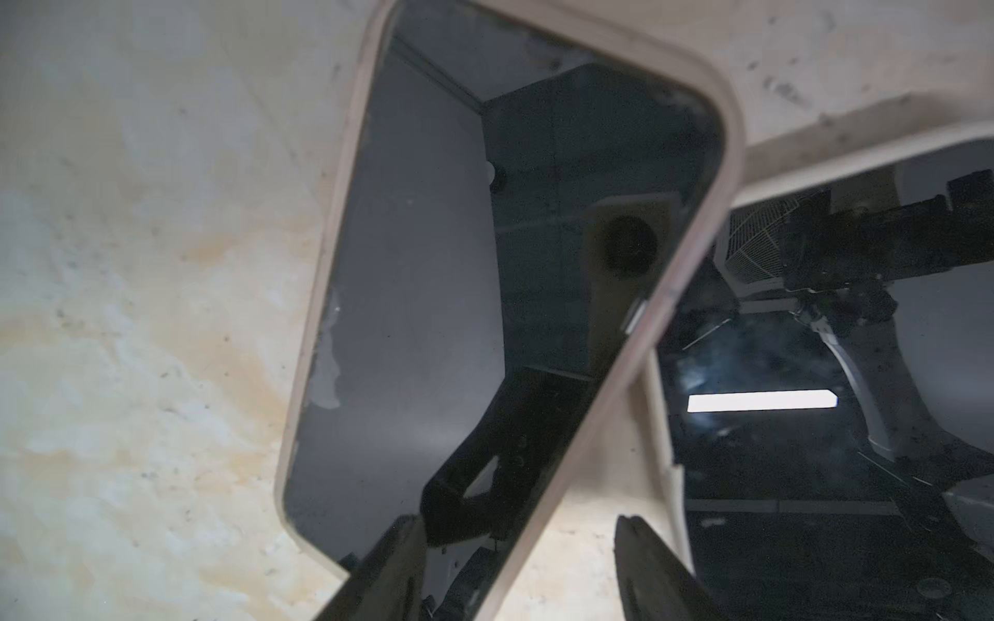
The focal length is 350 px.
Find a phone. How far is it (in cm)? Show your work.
Location: (429, 434)
Edges: (316, 277), (652, 347)
Size in pixels = √((652 − 316)² + (347 − 277)²) = 343 px
Real size ≈ 8.9 cm
Distance from the camera = focal length × real size / size in pixels = 350 × 8.9 / 343 = 9.1 cm
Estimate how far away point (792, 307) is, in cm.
7.3
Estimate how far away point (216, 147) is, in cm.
9.0
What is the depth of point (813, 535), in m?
0.088
